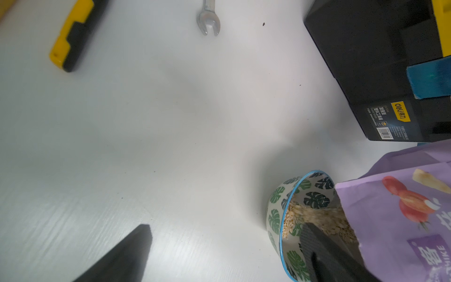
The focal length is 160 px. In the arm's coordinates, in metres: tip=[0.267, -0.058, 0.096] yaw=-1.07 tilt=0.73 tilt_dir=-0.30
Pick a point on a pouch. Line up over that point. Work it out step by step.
Pouch: pixel (402, 207)
Going straight down, the gripper lands at: (182, 193)
Gap right in the image ≈ 0.154 m
Gap up in the image ≈ -0.004 m
Image right, in the arm's axes = (cos(yaw), sin(yaw)) = (cos(-1.07), sin(-1.07)) = (0.480, -0.877)
Image up, in the arm's axes = (-sin(yaw), cos(yaw)) = (0.877, 0.480)
Move = gap right × image right + gap up × image up = 0.154 × (0.480, -0.877) + (-0.004) × (0.877, 0.480) = (0.070, -0.137) m
Goal = tip + move = (0.267, -0.058) + (0.070, -0.137) = (0.337, -0.195) m
Length of the move = √(0.070² + (-0.137)²) = 0.154 m
Lined up already (within 0.02 m)? 0.154 ≥ 0.02, so no
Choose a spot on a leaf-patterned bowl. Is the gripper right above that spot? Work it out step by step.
Leaf-patterned bowl: pixel (274, 215)
Going straight down, the gripper lands at: (182, 193)
Gap right in the image ≈ 0.097 m
Gap up in the image ≈ -0.030 m
Image right, in the arm's axes = (cos(yaw), sin(yaw)) = (cos(-1.07), sin(-1.07)) = (0.480, -0.877)
Image up, in the arm's axes = (-sin(yaw), cos(yaw)) = (0.877, 0.480)
Move = gap right × image right + gap up × image up = 0.097 × (0.480, -0.877) + (-0.030) × (0.877, 0.480) = (0.020, -0.099) m
Goal = tip + move = (0.267, -0.058) + (0.020, -0.099) = (0.287, -0.157) m
Length of the move = √(0.020² + (-0.099)²) = 0.101 m
Lined up (within 0.02 m)? 0.101 ≥ 0.02, so no
